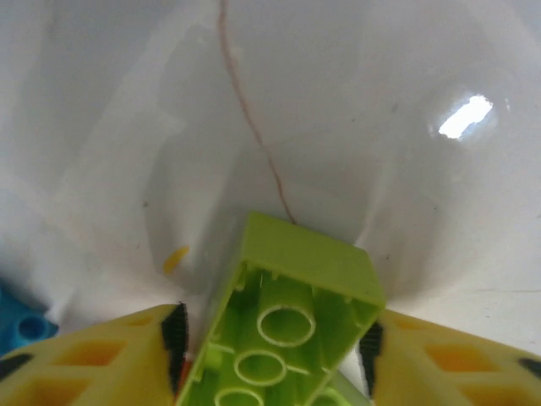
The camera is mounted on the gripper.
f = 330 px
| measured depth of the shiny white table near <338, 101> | 7.1 cm. |
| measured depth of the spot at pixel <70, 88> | 7.2 cm. |
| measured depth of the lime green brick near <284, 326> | 8.0 cm. |
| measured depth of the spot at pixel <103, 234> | 9.0 cm. |
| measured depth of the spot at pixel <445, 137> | 7.4 cm. |
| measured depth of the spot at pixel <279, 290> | 7.6 cm. |
